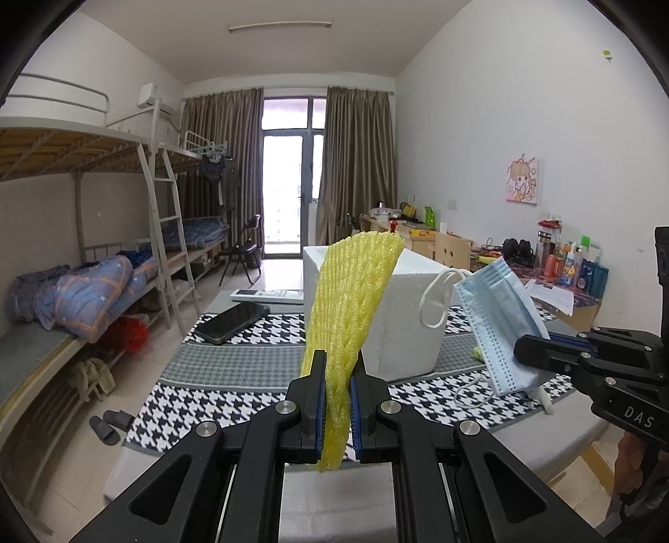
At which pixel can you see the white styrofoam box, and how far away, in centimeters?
[401,309], 28.8 centimeters

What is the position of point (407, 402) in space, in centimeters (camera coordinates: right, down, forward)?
(9.2, 14.5, 30.5)

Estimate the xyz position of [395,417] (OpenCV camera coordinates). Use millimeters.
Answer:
(19, 40, 73)

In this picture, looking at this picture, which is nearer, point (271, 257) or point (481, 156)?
point (481, 156)

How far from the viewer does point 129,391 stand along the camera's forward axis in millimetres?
1037

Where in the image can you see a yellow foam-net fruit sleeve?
(348, 301)

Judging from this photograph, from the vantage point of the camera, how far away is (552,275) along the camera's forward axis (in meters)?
0.935

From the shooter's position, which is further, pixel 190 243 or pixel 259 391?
pixel 190 243

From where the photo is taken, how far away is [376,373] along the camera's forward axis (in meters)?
0.317

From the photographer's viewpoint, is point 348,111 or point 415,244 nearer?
point 415,244

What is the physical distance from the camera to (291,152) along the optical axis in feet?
11.288

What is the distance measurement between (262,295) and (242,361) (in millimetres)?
233

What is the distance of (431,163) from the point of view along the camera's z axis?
2.423 meters

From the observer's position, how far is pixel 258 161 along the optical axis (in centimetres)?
327.3

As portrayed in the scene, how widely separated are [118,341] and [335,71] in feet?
14.084

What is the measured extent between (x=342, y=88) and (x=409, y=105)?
1.081m

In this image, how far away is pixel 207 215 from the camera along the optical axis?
3384 millimetres

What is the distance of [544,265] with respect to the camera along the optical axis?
968mm

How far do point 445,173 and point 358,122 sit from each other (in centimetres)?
183.5
